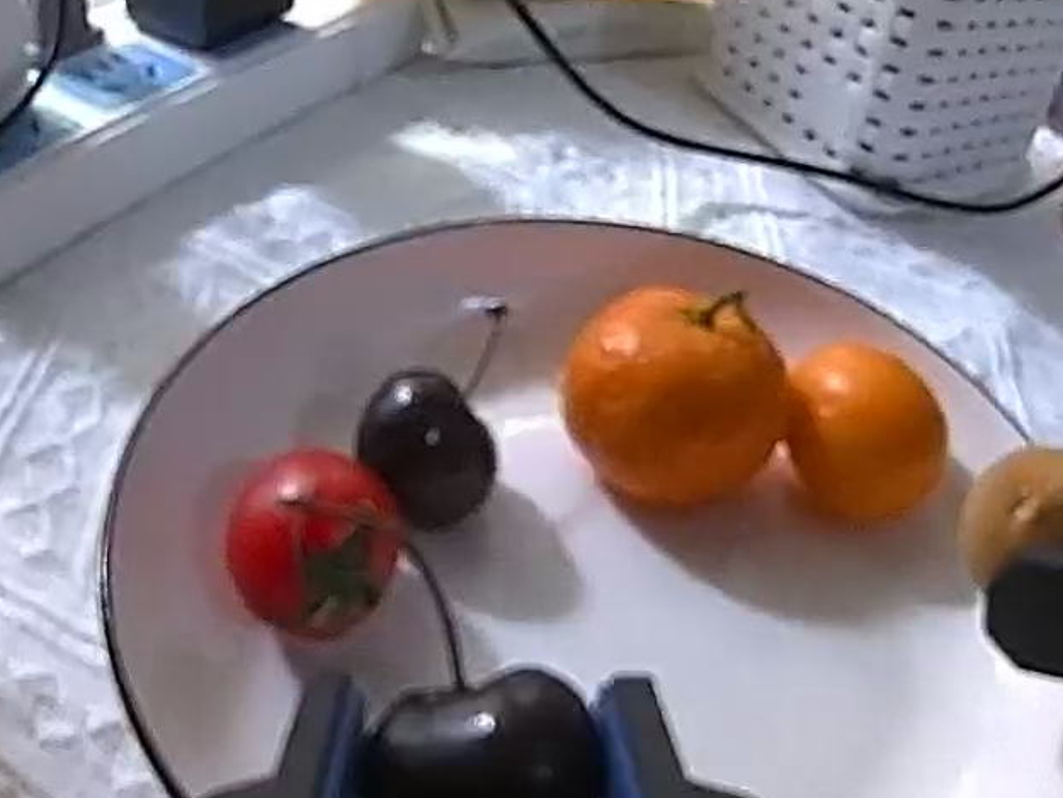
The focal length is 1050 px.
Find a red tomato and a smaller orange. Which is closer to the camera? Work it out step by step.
Red tomato: pixel (313, 538), depth ≈ 15.7 cm
Smaller orange: pixel (864, 433), depth ≈ 18.8 cm
Comparison: 15.7 < 18.8
Closer to the camera: red tomato
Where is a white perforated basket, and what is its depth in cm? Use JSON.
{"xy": [902, 4], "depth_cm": 25.3}
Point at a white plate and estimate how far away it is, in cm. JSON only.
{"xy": [820, 761], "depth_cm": 16.5}
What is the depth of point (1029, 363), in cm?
26.0
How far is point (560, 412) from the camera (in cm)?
21.9
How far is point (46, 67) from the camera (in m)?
0.24
